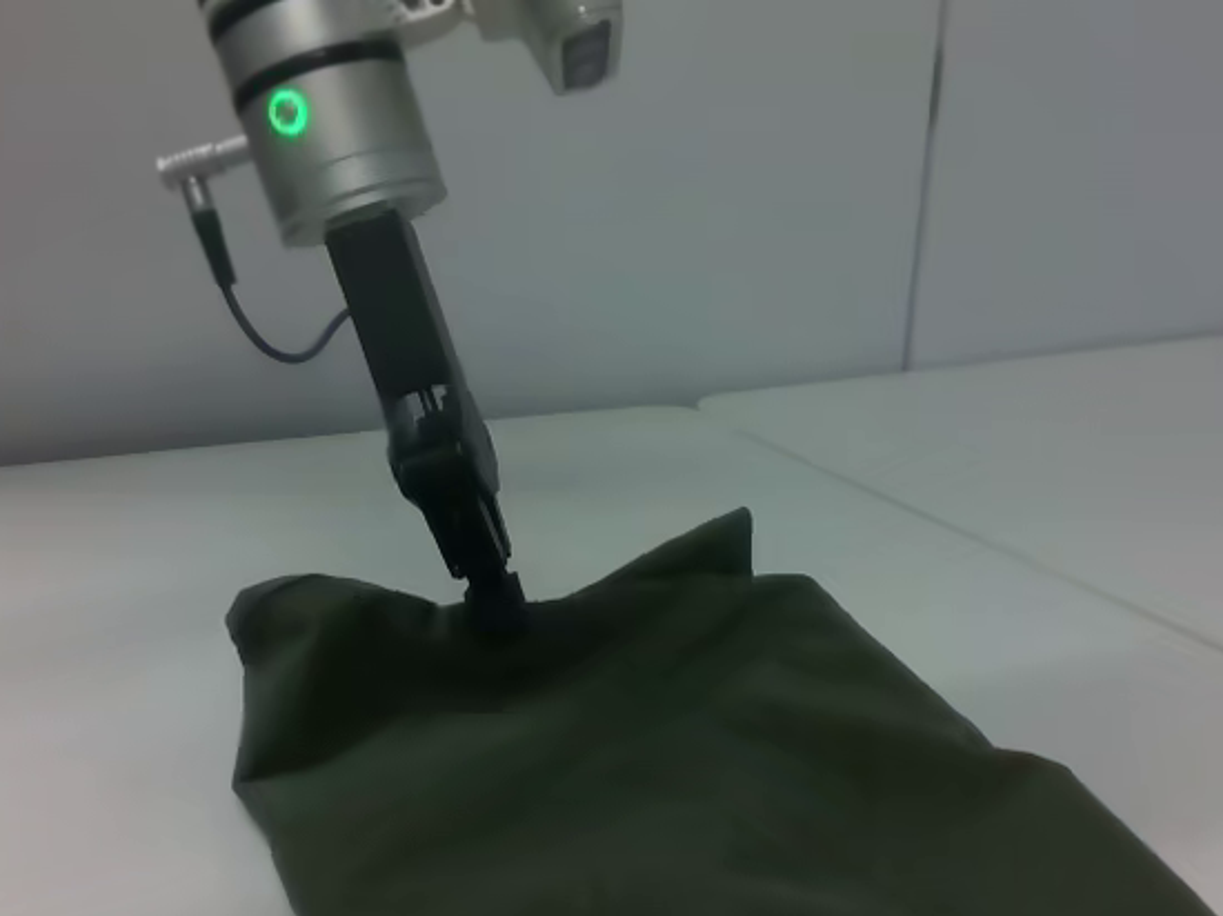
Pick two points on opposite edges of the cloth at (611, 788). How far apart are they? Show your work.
Real size ≈ 26.6 cm
Endpoints: (234, 788), (1086, 788)
Apparent size = 1086 - 234 = 852 px
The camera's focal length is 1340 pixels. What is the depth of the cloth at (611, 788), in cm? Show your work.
Depth = focal length · real size / apparent size = 1340 · 26.6 / 852 = 41.8 cm
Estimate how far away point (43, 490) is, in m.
0.73
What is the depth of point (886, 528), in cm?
68.6
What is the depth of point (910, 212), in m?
0.96
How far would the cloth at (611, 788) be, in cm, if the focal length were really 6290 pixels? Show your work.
Depth = focal length · real size / apparent size = 6290 · 26.6 / 852 = 196.4 cm
